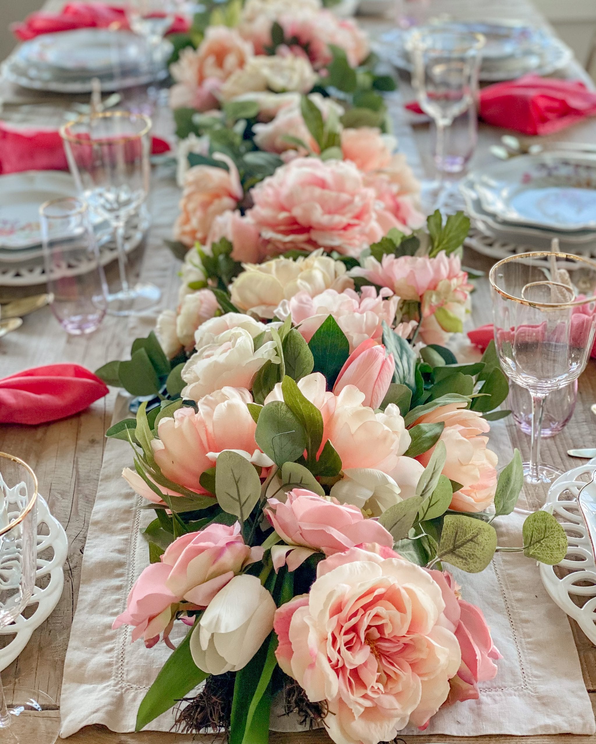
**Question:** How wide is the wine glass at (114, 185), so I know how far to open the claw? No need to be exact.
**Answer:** Around 0.08 m.

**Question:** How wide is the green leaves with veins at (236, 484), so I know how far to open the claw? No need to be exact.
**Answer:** Around 0.03 m.

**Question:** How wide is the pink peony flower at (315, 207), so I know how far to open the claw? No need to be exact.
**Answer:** Around 0.12 m.

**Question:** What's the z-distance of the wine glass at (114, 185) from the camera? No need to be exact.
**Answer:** Around 1.35 m.

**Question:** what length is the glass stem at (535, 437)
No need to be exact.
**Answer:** Around 0.07 m.

